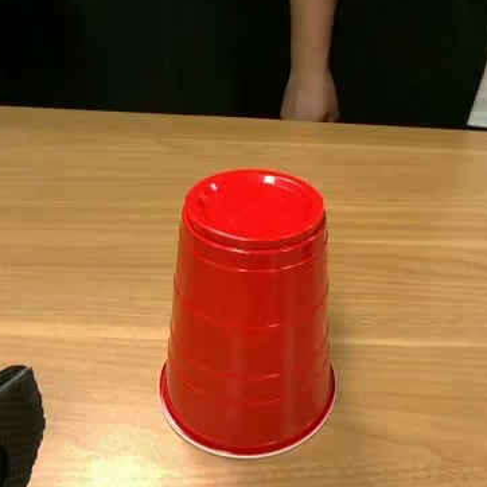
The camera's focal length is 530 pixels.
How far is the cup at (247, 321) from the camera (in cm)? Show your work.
Physical size ≈ 13.3 cm
Edges: (247, 170), (247, 456)
Apparent size = 456 - 170 = 286 px
Distance = focal length × physical size / apparent size = 530 × 13.3 / 286 = 24.6 cm
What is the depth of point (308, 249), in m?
0.209
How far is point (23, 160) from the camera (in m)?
0.492
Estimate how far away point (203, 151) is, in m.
0.531
